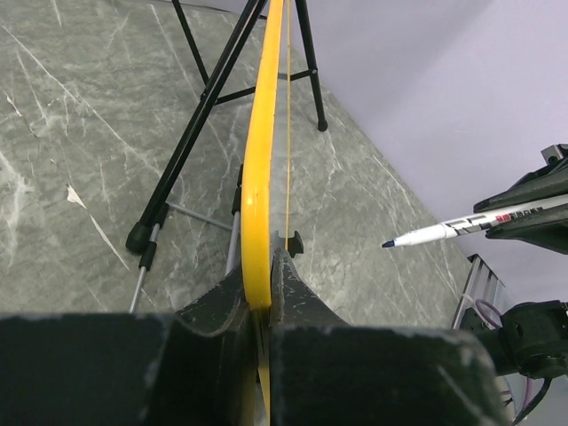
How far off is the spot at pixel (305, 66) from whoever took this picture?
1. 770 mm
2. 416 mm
1
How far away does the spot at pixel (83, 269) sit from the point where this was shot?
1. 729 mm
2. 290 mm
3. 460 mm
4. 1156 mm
2
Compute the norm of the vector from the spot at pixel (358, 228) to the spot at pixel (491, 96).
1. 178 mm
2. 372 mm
2
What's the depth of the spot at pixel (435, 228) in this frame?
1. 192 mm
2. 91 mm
1
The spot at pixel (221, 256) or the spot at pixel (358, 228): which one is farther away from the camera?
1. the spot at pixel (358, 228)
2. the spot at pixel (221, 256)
1
